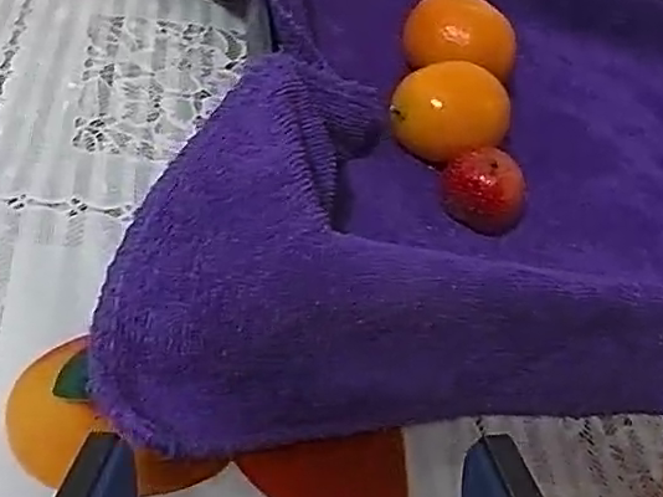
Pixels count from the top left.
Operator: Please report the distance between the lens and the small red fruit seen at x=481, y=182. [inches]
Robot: 8.0 inches.
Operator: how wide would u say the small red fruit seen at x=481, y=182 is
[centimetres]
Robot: 2.3 centimetres.
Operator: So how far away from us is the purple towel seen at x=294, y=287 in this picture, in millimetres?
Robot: 142 millimetres.
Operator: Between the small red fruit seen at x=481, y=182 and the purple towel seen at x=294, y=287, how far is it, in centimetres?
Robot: 8.2 centimetres.
